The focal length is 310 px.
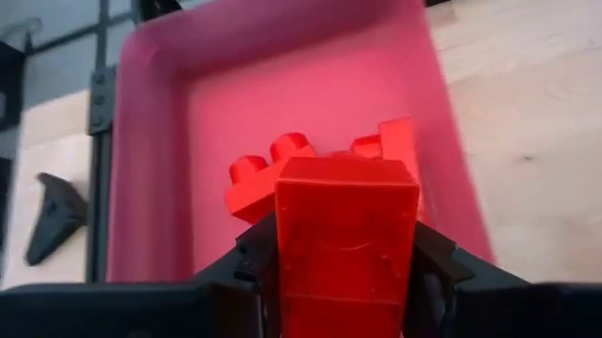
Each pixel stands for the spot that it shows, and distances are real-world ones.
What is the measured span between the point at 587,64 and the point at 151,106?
28.7 cm

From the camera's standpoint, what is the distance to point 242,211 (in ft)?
0.623

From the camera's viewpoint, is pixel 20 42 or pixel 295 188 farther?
pixel 20 42

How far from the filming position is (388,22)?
8.83 inches

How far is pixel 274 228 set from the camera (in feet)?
0.283

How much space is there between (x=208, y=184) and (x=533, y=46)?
0.249m

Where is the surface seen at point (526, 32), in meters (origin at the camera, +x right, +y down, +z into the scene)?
(0.151, -0.095, 0.205)

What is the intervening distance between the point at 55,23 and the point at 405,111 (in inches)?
89.78

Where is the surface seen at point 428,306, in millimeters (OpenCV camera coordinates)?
(28, 30, 67)

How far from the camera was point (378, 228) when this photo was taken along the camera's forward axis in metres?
0.069

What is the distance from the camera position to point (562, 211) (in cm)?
17.5

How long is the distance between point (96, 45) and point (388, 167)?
1995 mm

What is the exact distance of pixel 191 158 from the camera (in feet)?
0.803

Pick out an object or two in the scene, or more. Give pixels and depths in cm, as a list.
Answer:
- red block (347,234): 7.0 cm

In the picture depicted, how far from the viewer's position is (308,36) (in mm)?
220

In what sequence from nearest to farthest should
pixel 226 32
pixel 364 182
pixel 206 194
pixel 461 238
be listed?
pixel 364 182
pixel 461 238
pixel 226 32
pixel 206 194

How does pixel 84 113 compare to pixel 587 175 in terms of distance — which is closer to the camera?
pixel 587 175

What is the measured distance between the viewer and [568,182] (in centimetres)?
17.8
